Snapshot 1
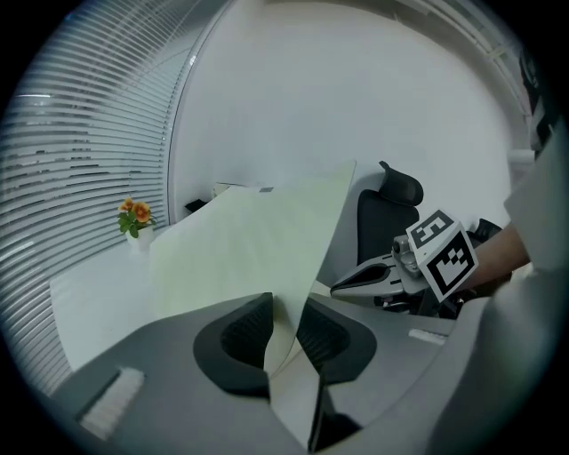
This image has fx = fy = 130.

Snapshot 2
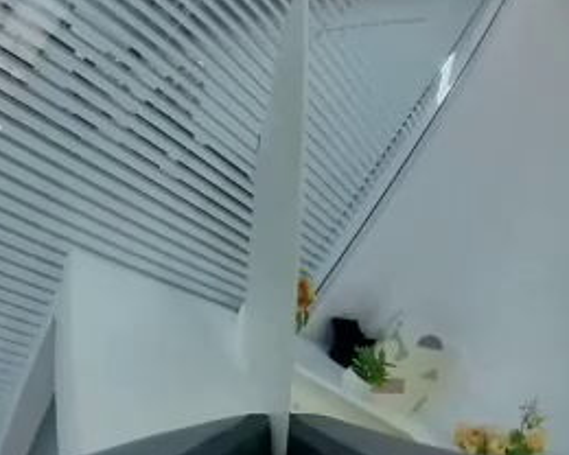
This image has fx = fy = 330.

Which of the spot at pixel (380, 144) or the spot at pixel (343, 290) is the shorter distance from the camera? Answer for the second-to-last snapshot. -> The spot at pixel (343, 290).
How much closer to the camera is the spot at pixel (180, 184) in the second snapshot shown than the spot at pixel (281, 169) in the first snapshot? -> 5.2in.
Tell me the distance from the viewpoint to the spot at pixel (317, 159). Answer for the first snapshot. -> 23.6in.
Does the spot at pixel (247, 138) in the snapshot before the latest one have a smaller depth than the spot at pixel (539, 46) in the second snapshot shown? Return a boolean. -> True
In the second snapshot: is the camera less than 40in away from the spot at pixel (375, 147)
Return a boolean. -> True
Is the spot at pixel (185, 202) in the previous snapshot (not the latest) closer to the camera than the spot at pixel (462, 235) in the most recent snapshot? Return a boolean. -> True
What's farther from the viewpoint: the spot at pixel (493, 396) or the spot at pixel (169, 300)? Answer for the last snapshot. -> The spot at pixel (493, 396).
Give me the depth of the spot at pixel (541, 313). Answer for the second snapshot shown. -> 25.4in.
